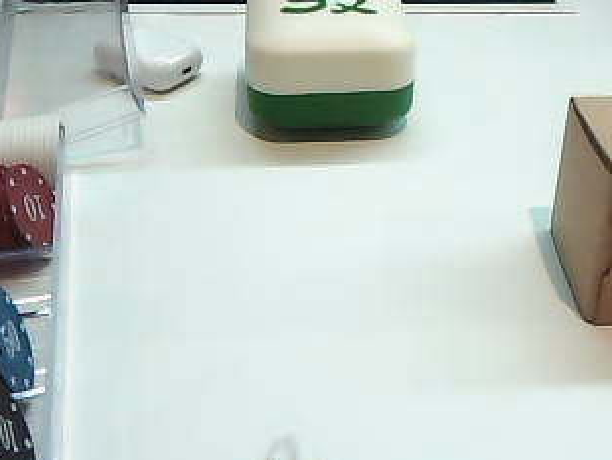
Looking at the spot at pixel <360, 399> and the spot at pixel <312, 12>, what sits nearer the lens is the spot at pixel <360, 399>.
In this image, the depth of the spot at pixel <16, 109> is roughly 49 cm.
The camera is separated from the spot at pixel <206, 447> by 30 cm.
In this photo, of the spot at pixel <269, 306> and the spot at pixel <439, 453>, the one closer to the camera is the spot at pixel <439, 453>.
The range from the camera to the spot at pixel <403, 364> is 33 cm.
